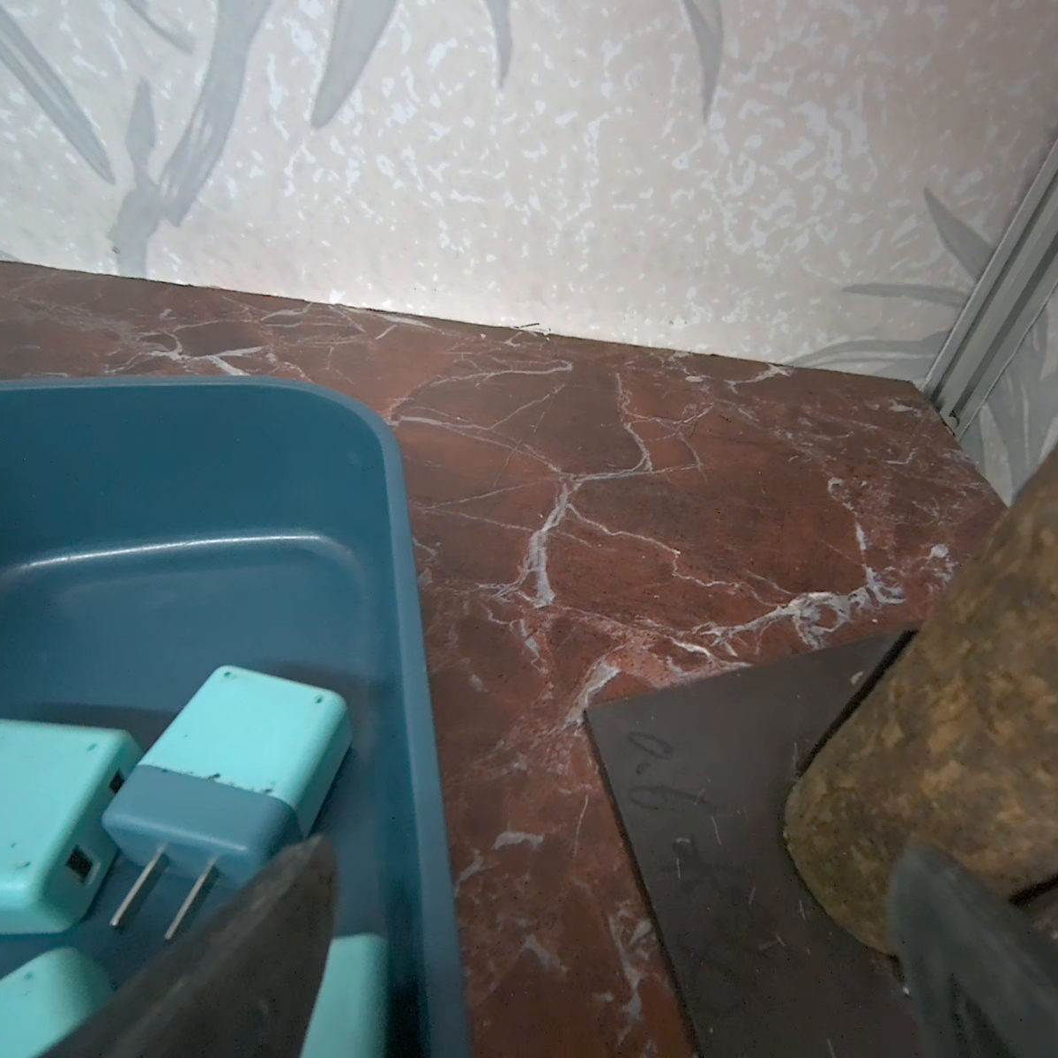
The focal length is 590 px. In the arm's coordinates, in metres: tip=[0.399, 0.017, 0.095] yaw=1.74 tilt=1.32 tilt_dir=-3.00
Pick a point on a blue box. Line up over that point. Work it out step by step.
Blue box: at (149, 475)
Where the gripper would land: (564, 1019)
Gap right in the picture ~ -0.161 m
Gap up in the picture ~ 0.132 m
Picture right, in the arm's axes = (cos(yaw), sin(yaw)) = (cos(1.74), sin(1.74)) = (-0.168, 0.986)
Picture up, in the arm's axes = (-sin(yaw), cos(yaw)) = (-0.986, -0.168)
Move = gap right * picture right + gap up * picture up = -0.161 * (-0.168, 0.986) + 0.132 * (-0.986, -0.168) = (-0.103, -0.181) m
Target = tip + move = (0.399, 0.017) + (-0.103, -0.181) = (0.296, -0.164) m
Length of the move = sqrt((-0.103)**2 + (-0.181)**2) = 0.208 m
Lined up before the move (within 0.02 m)? 0.208 >= 0.02, so no
